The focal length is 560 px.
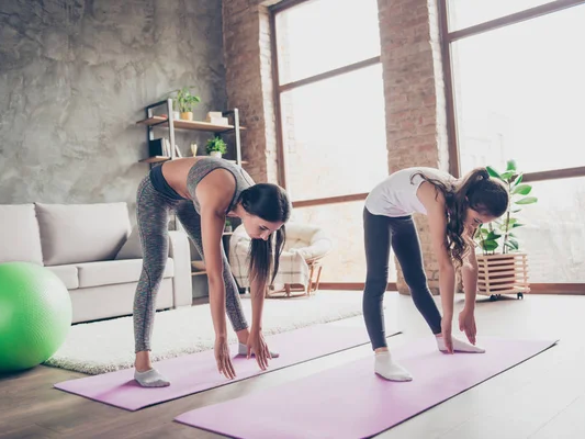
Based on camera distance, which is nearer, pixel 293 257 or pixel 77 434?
pixel 77 434

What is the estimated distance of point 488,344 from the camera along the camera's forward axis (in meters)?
2.38

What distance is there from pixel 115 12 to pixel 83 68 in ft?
2.28

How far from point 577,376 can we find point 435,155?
112 inches

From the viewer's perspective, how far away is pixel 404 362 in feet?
7.02

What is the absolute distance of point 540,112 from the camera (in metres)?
4.30

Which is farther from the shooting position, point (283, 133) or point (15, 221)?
point (283, 133)

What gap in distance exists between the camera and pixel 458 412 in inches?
60.5

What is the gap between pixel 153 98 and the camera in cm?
543

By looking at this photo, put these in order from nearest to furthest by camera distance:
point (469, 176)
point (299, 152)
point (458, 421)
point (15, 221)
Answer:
point (458, 421)
point (469, 176)
point (15, 221)
point (299, 152)

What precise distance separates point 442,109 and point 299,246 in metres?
1.76

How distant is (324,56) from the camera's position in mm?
5633

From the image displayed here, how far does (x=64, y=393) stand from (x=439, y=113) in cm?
354

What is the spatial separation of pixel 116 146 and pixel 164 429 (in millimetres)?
4043

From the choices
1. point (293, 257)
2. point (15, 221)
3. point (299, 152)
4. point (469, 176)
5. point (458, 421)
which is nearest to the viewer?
point (458, 421)

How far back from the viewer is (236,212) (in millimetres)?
1820

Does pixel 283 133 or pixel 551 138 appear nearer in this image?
pixel 551 138

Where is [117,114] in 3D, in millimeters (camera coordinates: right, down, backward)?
(-1628, -978, -5167)

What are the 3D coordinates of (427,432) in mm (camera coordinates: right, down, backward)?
(334, 529, -1388)

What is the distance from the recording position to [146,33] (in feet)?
17.8

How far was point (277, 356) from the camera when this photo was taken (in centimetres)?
236

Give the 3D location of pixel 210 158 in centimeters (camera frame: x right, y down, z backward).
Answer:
(-28, -21, -192)

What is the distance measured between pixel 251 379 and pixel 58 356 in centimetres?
106
